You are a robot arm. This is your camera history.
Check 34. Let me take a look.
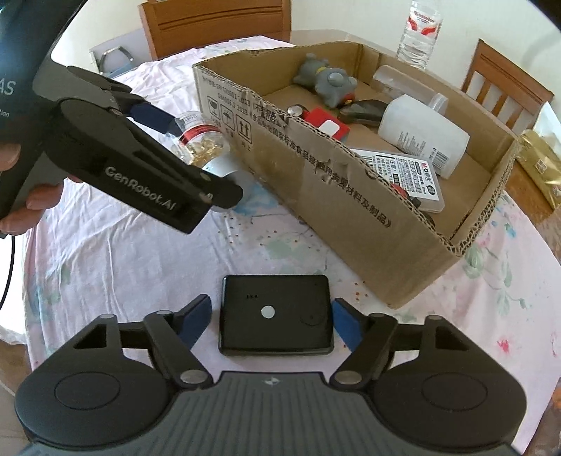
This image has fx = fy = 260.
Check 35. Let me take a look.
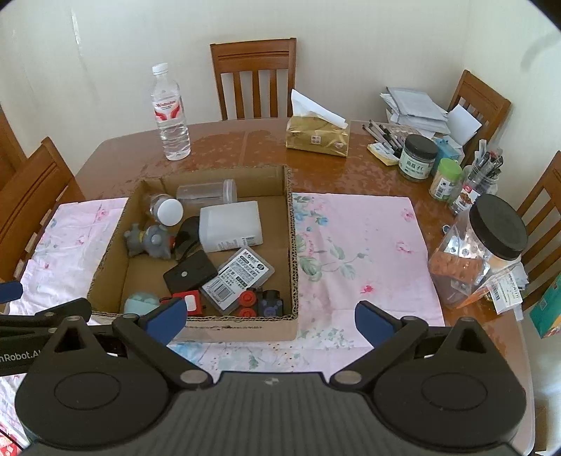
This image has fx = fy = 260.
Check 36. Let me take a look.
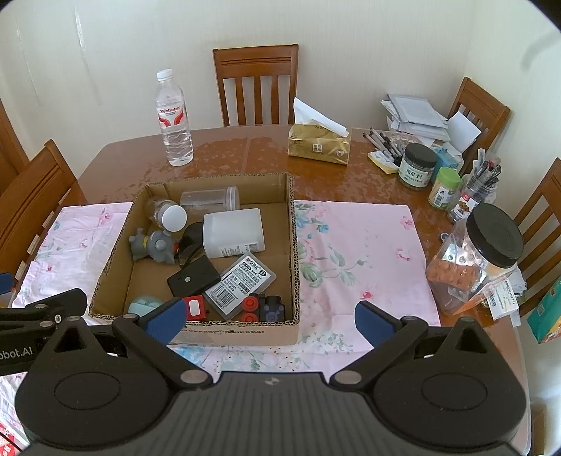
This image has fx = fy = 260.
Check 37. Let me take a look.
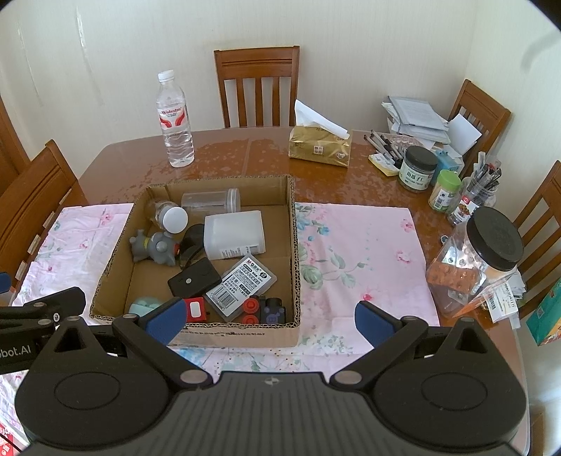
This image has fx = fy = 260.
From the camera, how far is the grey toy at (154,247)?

13.6 inches.

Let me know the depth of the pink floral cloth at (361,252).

15.6 inches.

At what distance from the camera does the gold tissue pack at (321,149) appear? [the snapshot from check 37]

20.5 inches.

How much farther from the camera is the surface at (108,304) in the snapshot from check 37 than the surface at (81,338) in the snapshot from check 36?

9.1 inches.

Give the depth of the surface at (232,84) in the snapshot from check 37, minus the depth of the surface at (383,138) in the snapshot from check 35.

20.7 inches.

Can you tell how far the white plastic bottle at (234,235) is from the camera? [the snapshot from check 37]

13.9 inches.

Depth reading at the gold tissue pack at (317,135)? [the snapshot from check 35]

19.7 inches.

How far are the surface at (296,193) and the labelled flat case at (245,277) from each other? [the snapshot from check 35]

7.8 inches.

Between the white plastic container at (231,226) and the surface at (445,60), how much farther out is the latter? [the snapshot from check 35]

21.9 inches.

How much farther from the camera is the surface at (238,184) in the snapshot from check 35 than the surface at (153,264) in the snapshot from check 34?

9.6 inches.

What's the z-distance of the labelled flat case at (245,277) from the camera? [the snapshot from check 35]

12.8 inches.

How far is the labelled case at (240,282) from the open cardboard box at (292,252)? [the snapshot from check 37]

3.2 inches.

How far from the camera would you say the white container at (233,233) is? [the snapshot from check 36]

13.9 inches.

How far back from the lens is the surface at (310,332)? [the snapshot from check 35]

12.0 inches.

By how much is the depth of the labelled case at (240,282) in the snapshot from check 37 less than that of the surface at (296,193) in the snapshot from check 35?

4.7 inches.

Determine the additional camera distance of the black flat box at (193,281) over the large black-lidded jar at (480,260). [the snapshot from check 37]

3.8 inches.

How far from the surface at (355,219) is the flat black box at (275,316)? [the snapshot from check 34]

2.7 inches.

